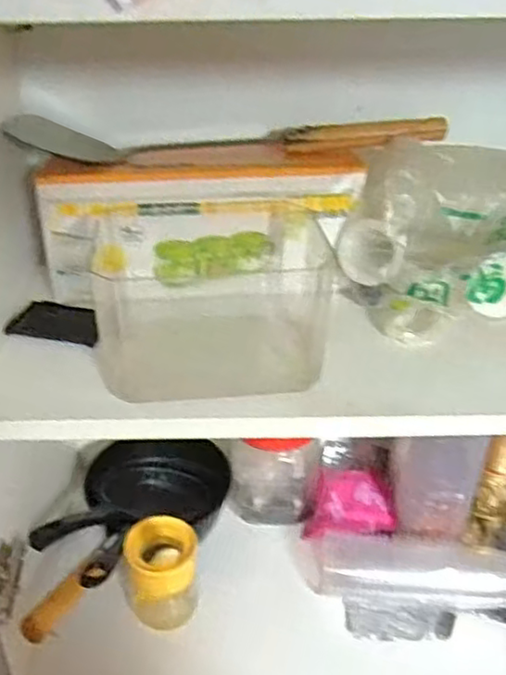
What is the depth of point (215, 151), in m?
0.567
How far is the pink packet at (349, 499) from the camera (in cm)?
76.7
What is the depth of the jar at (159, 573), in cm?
66.4
